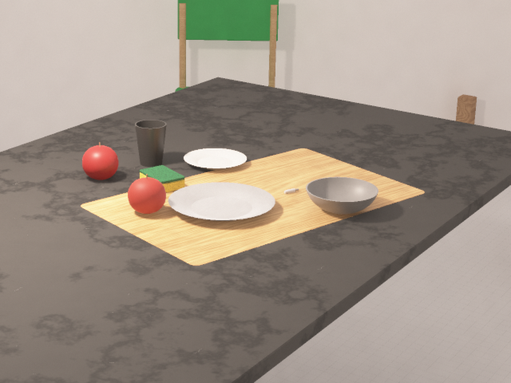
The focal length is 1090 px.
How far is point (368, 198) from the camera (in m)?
2.300
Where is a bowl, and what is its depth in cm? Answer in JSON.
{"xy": [342, 192], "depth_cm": 234.0}
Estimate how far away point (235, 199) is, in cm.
232.2
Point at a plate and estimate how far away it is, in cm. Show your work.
Pixel: (221, 201)
Opposite edges: (168, 201), (275, 201)
Span in the image = 275 − 168 = 107 px
Physical span ≈ 22.1 cm
Distance from the camera = focal length × physical span ÷ span in the image = 1090 × 22.1 ÷ 107 = 225.1 cm
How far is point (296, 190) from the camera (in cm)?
237.9
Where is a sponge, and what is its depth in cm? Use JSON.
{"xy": [164, 177], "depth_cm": 236.8}
